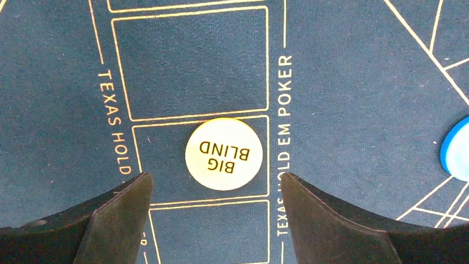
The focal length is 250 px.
Prompt: Which way, rightward or leftward in the camera's view, must the blue small-blind disc near (454, 154) be slid to knock into the yellow disc near (224, 151)?
Response: Leftward

Prompt: Moving the blue small-blind disc near (454, 154) only sideways to close the gap with the yellow disc near (224, 151), does it go right or left?
Response: Left

